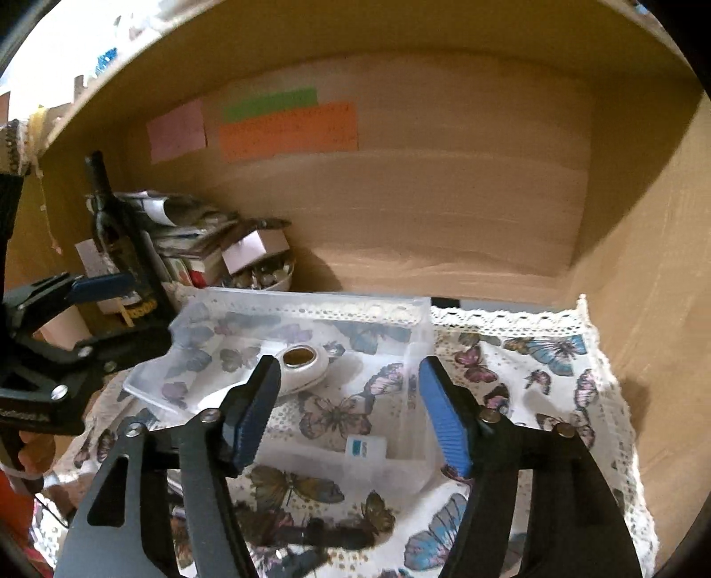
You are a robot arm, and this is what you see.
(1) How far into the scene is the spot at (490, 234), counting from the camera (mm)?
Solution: 327 mm
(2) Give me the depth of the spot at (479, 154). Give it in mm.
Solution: 274 mm
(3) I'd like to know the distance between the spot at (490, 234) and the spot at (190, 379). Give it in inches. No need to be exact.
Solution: 17 in
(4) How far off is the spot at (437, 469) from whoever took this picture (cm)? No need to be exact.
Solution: 18 cm
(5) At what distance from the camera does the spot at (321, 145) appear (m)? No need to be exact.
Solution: 0.32 m
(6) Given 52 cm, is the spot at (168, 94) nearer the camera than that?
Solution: yes
